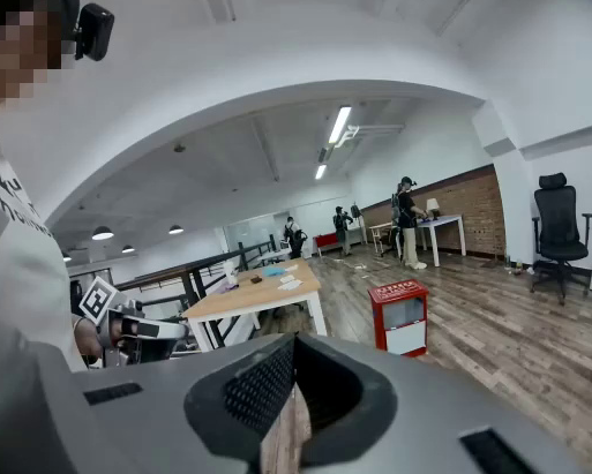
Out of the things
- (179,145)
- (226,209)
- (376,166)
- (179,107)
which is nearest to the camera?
(179,107)

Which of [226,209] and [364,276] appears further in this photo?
[226,209]

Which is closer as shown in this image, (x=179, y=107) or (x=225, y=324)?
(x=179, y=107)

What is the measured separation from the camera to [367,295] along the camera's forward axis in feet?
7.27

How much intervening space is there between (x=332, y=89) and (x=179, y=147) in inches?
98.74

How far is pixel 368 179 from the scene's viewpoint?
5.34 meters

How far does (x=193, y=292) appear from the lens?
3.957 feet

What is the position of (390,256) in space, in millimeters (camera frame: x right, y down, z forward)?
(2294, 457, 3894)

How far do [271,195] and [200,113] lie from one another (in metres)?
4.66

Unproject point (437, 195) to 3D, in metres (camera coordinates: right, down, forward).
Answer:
(2.804, -0.862, 2.863)

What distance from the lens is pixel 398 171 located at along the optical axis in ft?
12.39

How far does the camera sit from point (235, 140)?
137.22 inches

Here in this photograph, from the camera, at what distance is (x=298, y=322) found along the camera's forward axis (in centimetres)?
195.7

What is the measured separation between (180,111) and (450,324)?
2906 millimetres

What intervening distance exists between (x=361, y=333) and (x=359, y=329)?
0.276ft

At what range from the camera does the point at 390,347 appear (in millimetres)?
934

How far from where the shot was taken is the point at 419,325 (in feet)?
3.02

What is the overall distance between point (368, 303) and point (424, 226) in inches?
67.49

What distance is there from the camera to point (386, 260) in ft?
12.15

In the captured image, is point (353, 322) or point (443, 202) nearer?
point (353, 322)

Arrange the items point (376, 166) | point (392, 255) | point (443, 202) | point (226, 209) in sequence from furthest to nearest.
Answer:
point (226, 209)
point (376, 166)
point (392, 255)
point (443, 202)

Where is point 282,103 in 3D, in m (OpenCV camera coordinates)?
(-0.120, -1.159, 1.312)

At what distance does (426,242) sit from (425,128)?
242.9 centimetres
